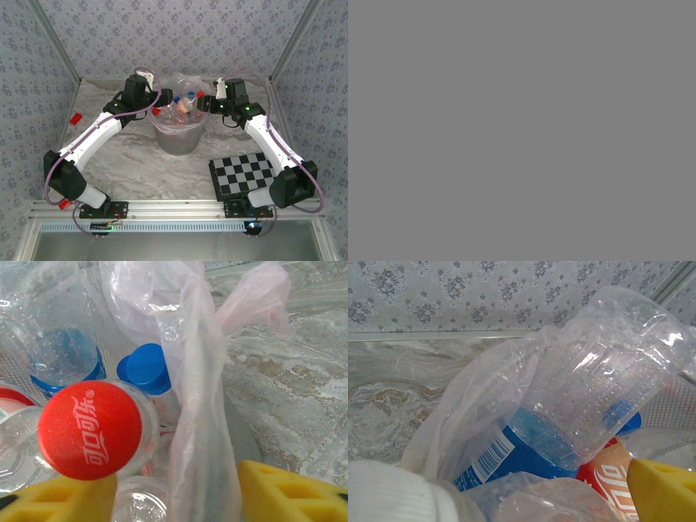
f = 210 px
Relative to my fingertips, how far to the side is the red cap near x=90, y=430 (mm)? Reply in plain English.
Roughly 23 millimeters to the left.

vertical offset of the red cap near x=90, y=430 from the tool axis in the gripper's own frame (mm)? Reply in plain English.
Roughly 39 millimeters up.

